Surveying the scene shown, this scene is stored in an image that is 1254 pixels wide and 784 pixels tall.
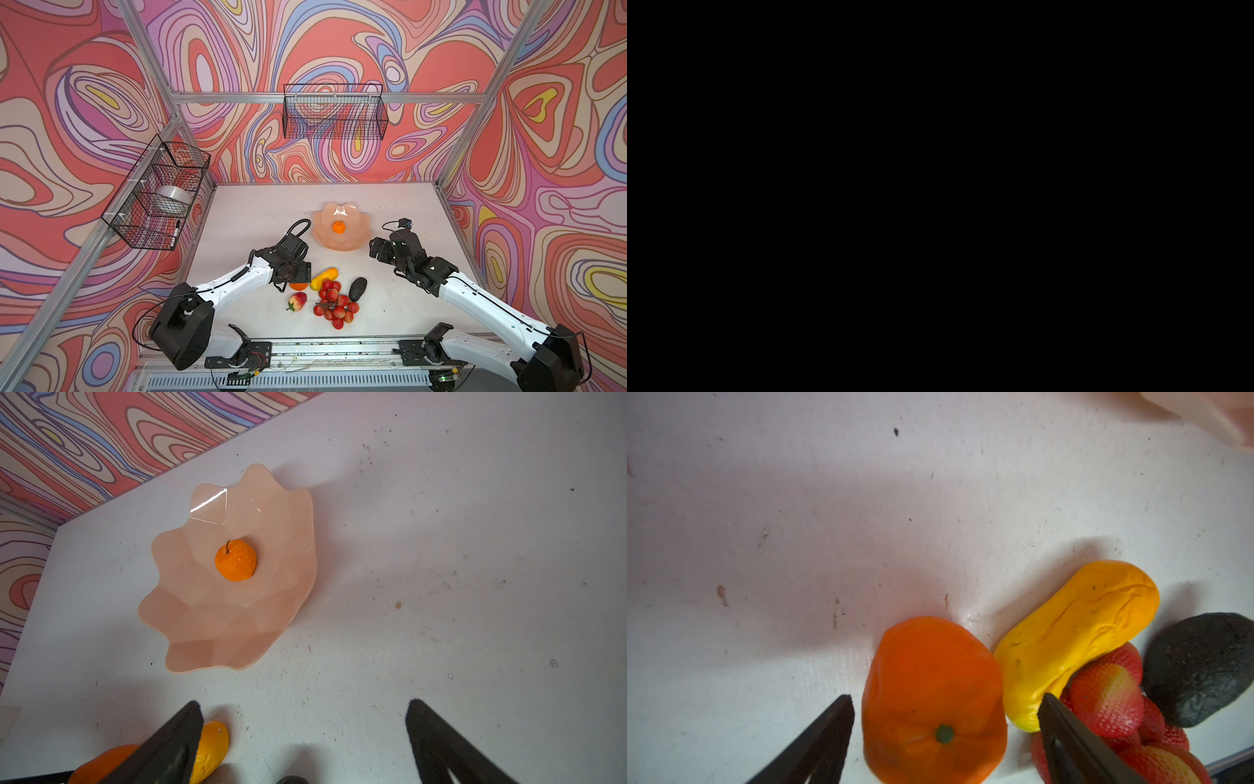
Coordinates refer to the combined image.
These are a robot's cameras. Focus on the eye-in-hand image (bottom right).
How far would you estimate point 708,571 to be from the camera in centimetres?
11.2

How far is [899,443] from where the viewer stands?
4.74 inches

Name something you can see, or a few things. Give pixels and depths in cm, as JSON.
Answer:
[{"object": "larger orange", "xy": [925, 663], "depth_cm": 9.4}, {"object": "table", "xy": [797, 528], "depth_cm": 11.7}]

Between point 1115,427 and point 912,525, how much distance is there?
0.15 meters

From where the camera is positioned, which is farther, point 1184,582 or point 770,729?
point 1184,582

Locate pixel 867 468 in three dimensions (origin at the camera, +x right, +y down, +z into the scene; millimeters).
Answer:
(-40, -59, 119)

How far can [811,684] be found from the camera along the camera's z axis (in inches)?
5.29

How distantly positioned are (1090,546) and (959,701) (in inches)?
5.56

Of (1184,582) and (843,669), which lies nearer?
(843,669)

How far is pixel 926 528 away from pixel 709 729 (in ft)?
0.54

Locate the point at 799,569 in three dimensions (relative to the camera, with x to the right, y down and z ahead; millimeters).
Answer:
(-79, -8, 121)

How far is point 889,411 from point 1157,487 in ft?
0.64

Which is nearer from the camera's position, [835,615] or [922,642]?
[922,642]

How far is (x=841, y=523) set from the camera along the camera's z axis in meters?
0.12

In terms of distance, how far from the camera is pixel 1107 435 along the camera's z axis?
145 mm

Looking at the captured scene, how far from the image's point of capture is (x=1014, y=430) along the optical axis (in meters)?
0.13

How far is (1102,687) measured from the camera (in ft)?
0.41

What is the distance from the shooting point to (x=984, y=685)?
9.0 centimetres
